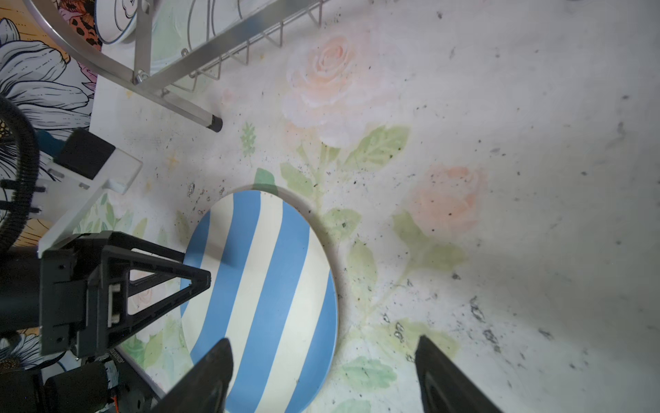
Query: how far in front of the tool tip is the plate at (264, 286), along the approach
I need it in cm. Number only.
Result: 10.9
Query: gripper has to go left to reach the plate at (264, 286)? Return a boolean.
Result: true
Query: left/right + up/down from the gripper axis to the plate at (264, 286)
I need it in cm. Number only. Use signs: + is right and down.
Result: [-5.9, 6.8]
